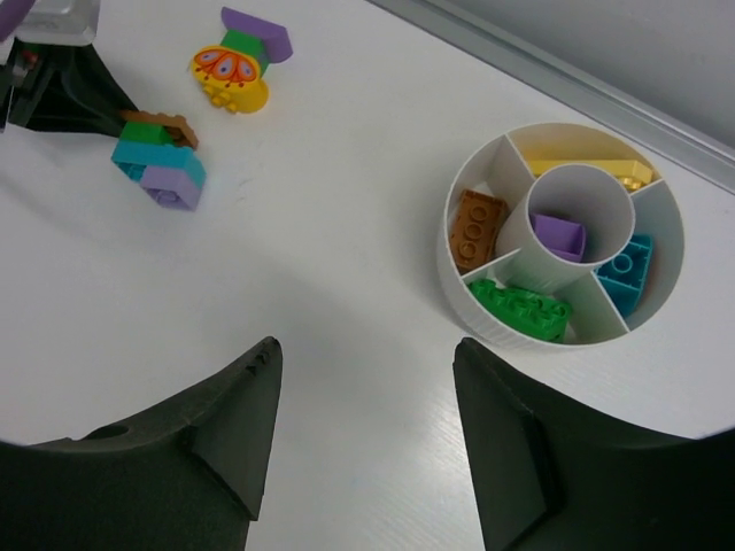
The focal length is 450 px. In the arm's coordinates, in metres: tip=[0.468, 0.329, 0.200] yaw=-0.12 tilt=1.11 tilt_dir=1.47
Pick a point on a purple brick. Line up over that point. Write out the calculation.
Purple brick: pixel (169, 186)
Where the gripper would land: (379, 381)
Error right in the picture ~ -0.162 m
Error up in the picture ~ 0.149 m
Picture right, in the arm's axes = (cos(yaw), sin(yaw)) = (cos(-0.12), sin(-0.12)) = (0.993, -0.120)
Picture up, in the arm's axes = (-sin(yaw), cos(yaw)) = (0.120, 0.993)
Move = error right * picture right + error up * picture up = -0.162 * (0.993, -0.120) + 0.149 * (0.120, 0.993) = (-0.143, 0.167) m
Target = tip + move = (0.468, 0.329) + (-0.143, 0.167) = (0.325, 0.496) m
Distance to move = sqrt((-0.143)**2 + 0.167**2) = 0.220 m
Lined up to begin with (within 0.02 m)? 0.220 >= 0.02, so no
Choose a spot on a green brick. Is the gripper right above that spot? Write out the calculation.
Green brick: pixel (144, 132)
Where the gripper would land: (379, 381)
Error right in the picture ~ -0.189 m
Error up in the picture ~ 0.198 m
Picture right, in the arm's axes = (cos(yaw), sin(yaw)) = (cos(-0.12), sin(-0.12)) = (0.993, -0.120)
Picture up, in the arm's axes = (-sin(yaw), cos(yaw)) = (0.120, 0.993)
Move = error right * picture right + error up * picture up = -0.189 * (0.993, -0.120) + 0.198 * (0.120, 0.993) = (-0.164, 0.219) m
Target = tip + move = (0.468, 0.329) + (-0.164, 0.219) = (0.304, 0.548) m
Distance to move = sqrt((-0.164)**2 + 0.219**2) = 0.274 m
Lined up (within 0.02 m)? 0.274 >= 0.02, so no
